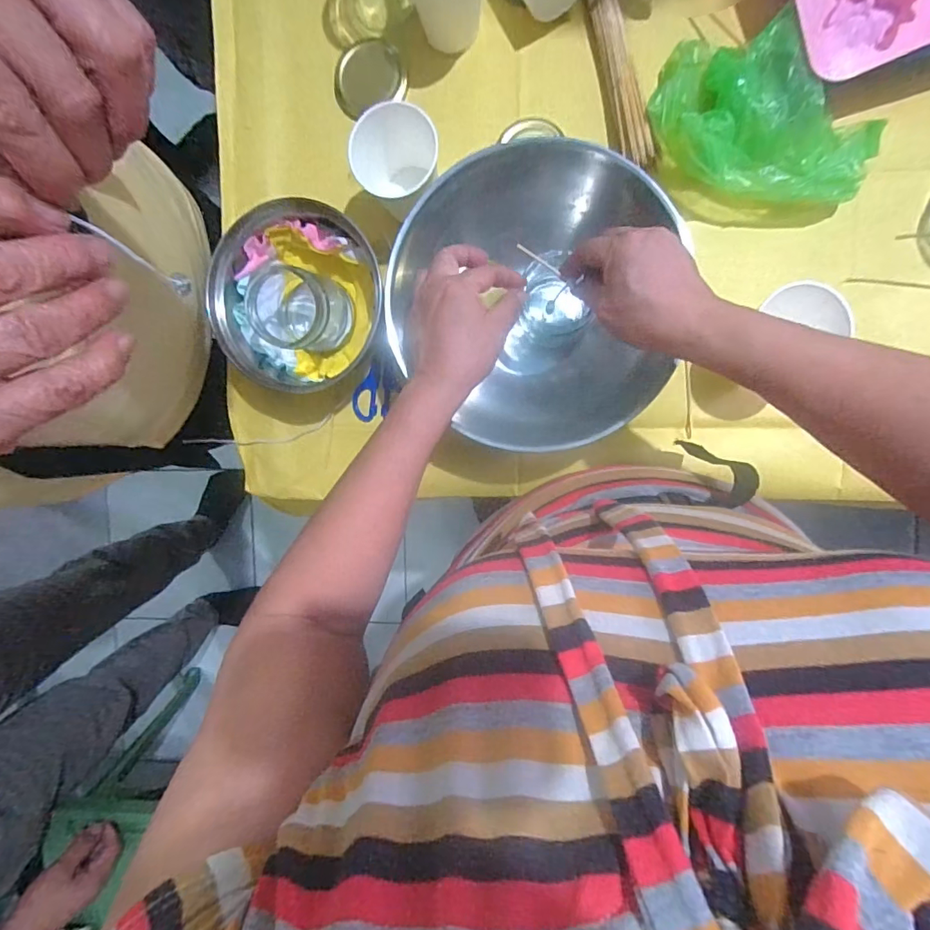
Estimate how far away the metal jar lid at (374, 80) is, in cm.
47.5
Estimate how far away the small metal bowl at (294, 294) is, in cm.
46.6
